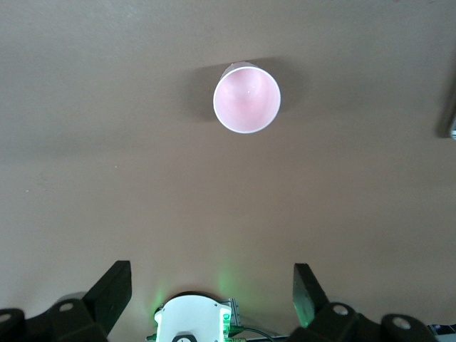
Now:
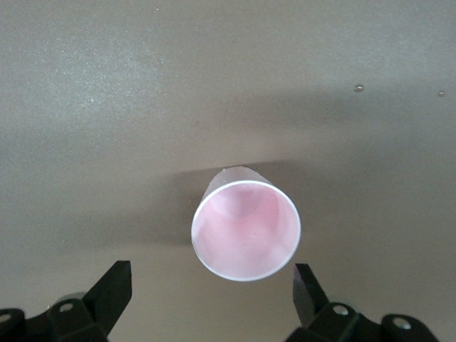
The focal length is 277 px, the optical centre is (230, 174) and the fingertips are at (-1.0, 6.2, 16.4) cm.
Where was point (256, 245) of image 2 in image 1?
[254, 115]
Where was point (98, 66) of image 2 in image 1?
out of view
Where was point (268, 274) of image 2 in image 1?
[261, 128]
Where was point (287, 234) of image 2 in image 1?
[273, 105]
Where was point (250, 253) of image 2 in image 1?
[250, 119]
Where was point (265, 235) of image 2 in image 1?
[260, 108]
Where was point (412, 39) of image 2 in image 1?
out of view
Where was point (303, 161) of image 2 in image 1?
[289, 56]
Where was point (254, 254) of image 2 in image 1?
[252, 119]
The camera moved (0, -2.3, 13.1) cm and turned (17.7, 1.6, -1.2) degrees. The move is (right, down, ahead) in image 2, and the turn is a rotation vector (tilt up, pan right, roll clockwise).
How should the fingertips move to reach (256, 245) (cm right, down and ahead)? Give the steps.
Same point in image 1: (254, 115)
Lens distortion: small
Without the rotation = (254, 115) rotated by (-17.7, -1.6, 1.2) degrees = (246, 202)
Parallax in y = 202 - 245 = -43 px
Pixels from centre = 202 - 174 = 28 px
Depth = (focal length * move down - pixels from centre * move ahead) / parallax = (277 * (-2.3) - 28 * 13.1) / (-43) = (-637.1 - 366.8) / (-43) = -1003.9 / (-43) = 23.3 cm
Right of the camera = (x - centre x) * depth / focal length = (256 - 230) * 23.3 / 277 = 2.2 cm
Down from the camera = (y - centre y) * depth / focal length = (245 - 174) * 23.3 / 277 = 6.0 cm
Offset = (right, down, depth) - fingertips = (2.2, 6.0, 23.3) - (-1.0, 6.2, 16.4) = (3.2, -0.2, 6.9) cm
Between the fingers? no
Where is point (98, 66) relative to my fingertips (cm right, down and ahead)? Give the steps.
Same point in image 1: out of view, so can't triangulate
Estimated depth ~ 23.6 cm
Right of the camera = (x - centre x) * depth / focal length = (98 - 230) * 23.6 / 277 = -11.2 cm
Down from the camera = (y - centre y) * depth / focal length = (66 - 174) * 23.6 / 277 = -9.2 cm
Offset = (right, down, depth) - fingertips = (-11.2, -9.2, 23.6) - (-1.0, 6.2, 16.4) = (-10.2, -15.4, 7.2) cm
Between the fingers? no
